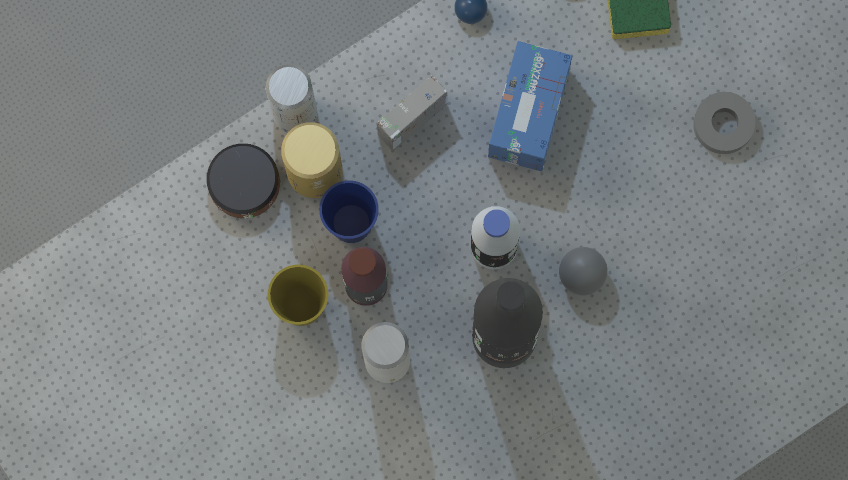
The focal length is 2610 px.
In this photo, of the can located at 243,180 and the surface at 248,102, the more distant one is the surface at 248,102.
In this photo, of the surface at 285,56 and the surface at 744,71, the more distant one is the surface at 285,56.
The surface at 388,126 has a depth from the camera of 304 centimetres.
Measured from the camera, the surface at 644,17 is 310 centimetres away.
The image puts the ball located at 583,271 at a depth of 302 centimetres.
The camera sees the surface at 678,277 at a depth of 308 centimetres.
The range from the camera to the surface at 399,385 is 306 centimetres.
